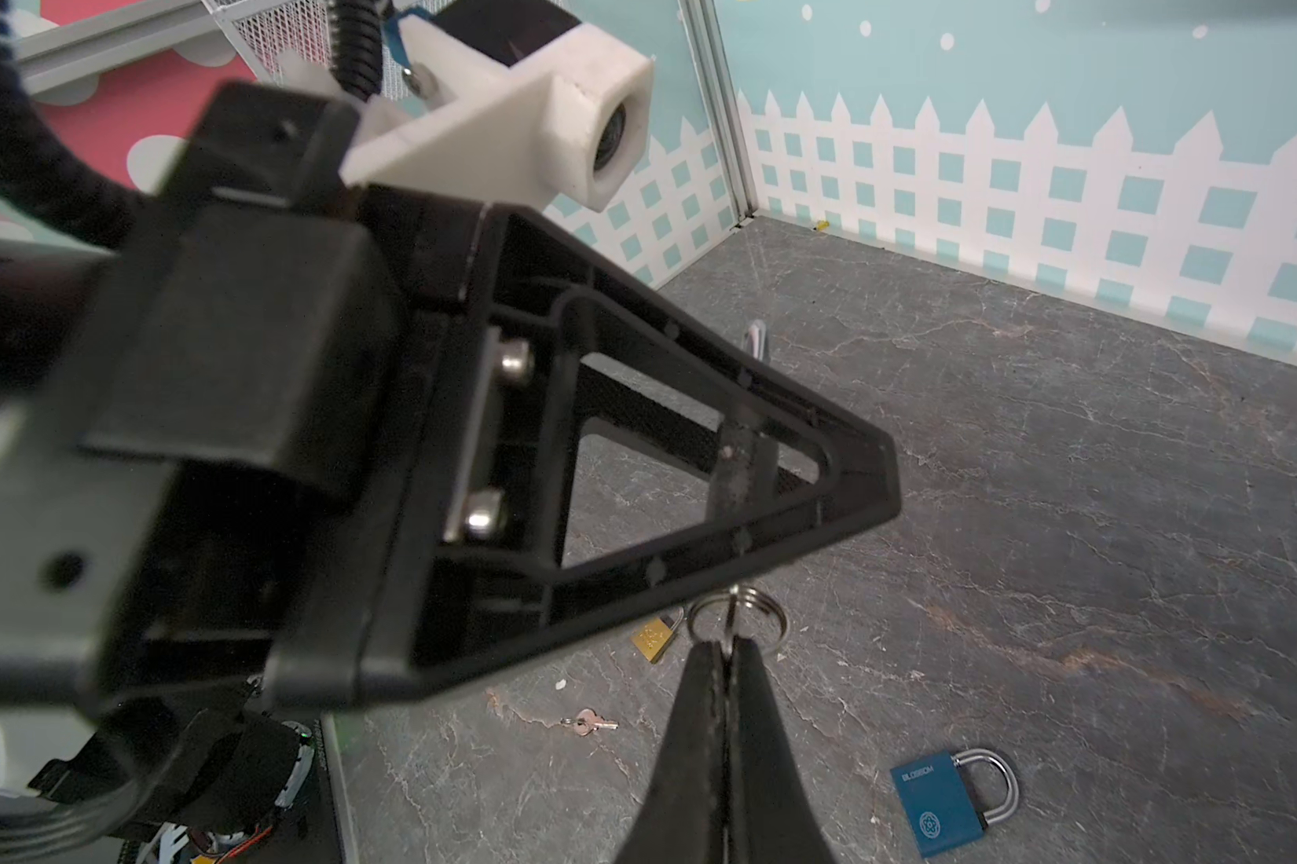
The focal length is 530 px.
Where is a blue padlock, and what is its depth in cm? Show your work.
Location: (930, 786)
Edge pixels: (906, 814), (1014, 775)
Apparent span = √((1014 − 906)² + (814 − 775)²) = 115 px
Physical span ≈ 6.3 cm
Depth = focal length × physical span ÷ apparent span = 530 × 6.3 ÷ 115 = 29.0 cm
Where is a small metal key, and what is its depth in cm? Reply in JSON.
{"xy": [584, 724], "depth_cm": 36.9}
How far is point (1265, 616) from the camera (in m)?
0.311
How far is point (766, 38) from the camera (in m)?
0.684
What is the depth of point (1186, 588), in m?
0.331
